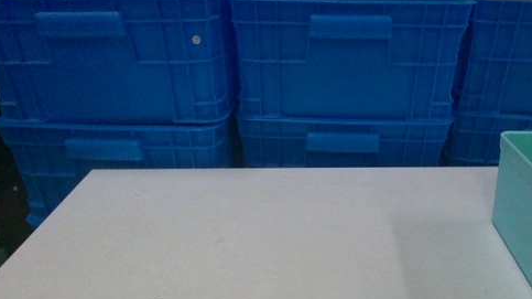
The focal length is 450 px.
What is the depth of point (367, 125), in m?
0.64
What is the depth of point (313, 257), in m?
0.45
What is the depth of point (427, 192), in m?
0.57
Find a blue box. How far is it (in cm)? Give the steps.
Pixel: (366, 54)
Endpoints: (238, 47), (458, 47)
Size in the image = 458 − 238 = 220 px
Actual size ≈ 29.2 cm
Depth = focal length × actual size / size in the image = 450 × 29.2 / 220 = 59.7 cm
